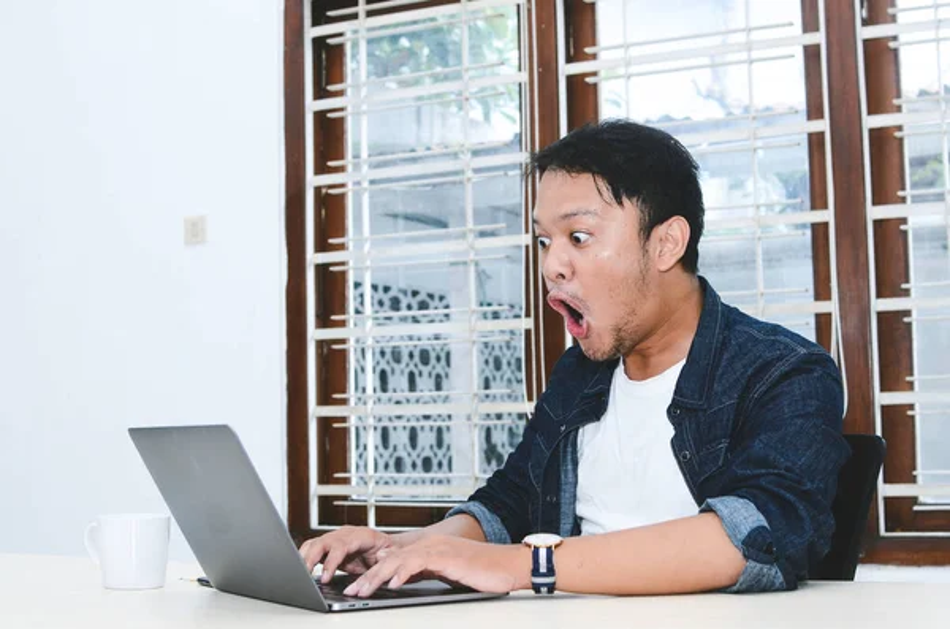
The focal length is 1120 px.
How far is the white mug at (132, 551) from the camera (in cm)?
131.2
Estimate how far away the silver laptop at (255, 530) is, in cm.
115.8
